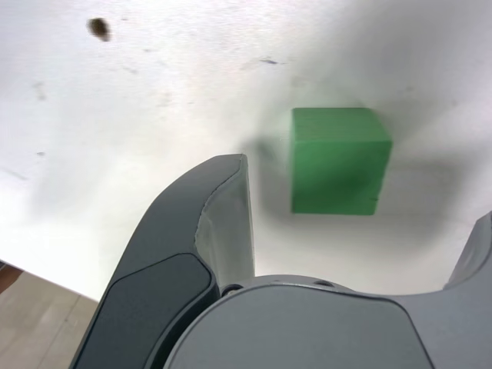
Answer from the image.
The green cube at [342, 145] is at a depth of 4.8 inches.
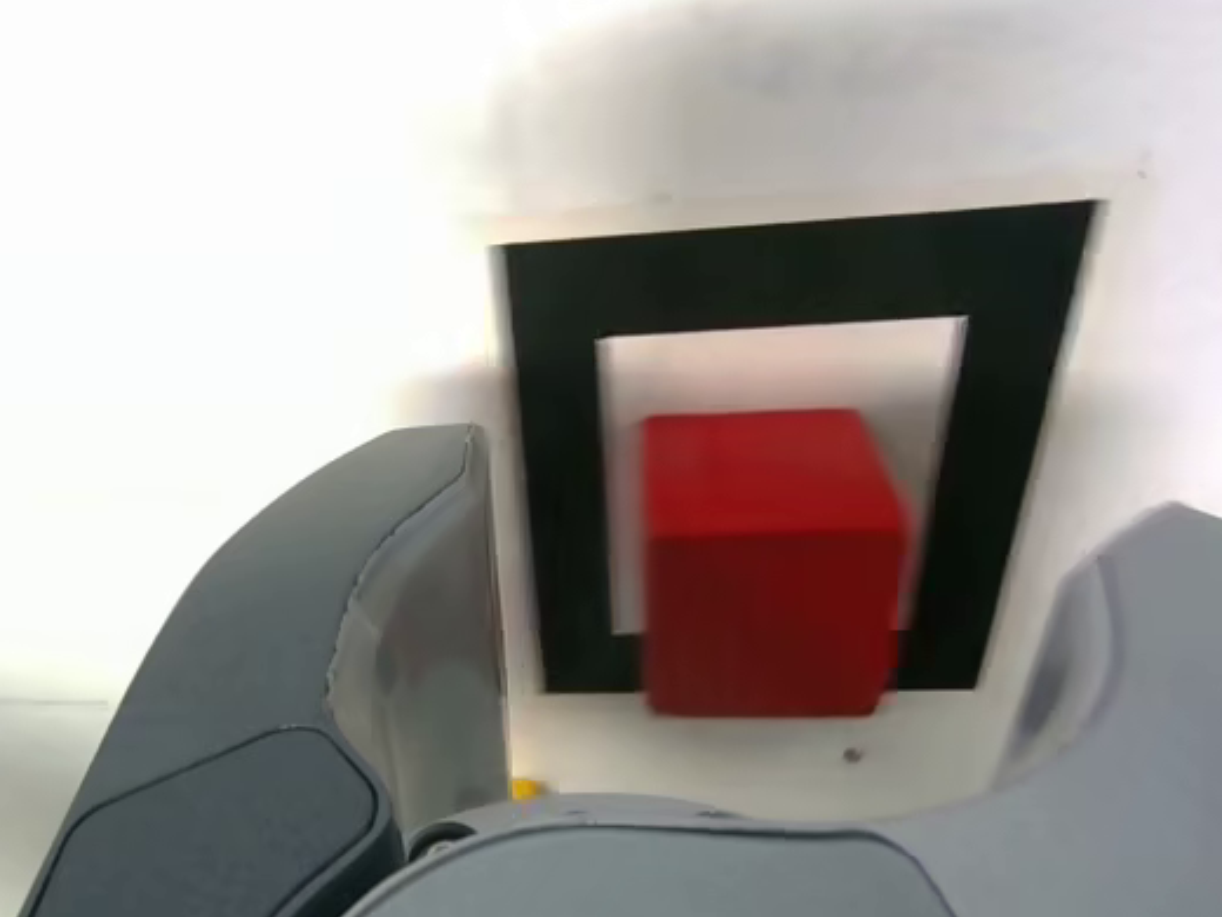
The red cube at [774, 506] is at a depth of 5.7 inches.
